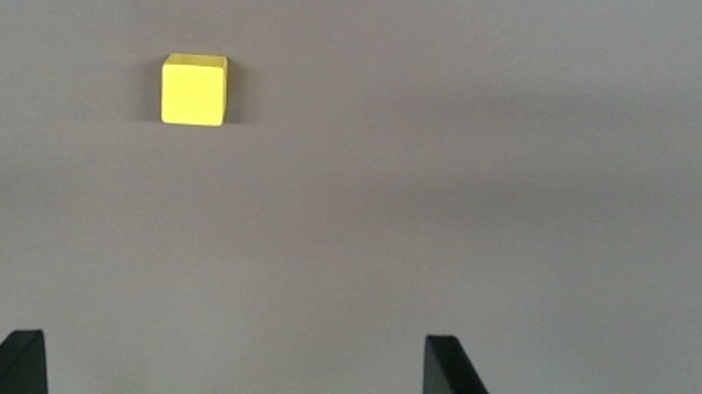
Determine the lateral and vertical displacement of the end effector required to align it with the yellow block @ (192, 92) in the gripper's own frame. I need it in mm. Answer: The gripper should go 59 mm left and 38 mm up.
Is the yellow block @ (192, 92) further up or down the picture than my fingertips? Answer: In the picture, the yellow block @ (192, 92) appears further up.
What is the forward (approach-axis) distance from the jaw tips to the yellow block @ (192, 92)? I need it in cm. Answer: Around 36.2 cm forward.
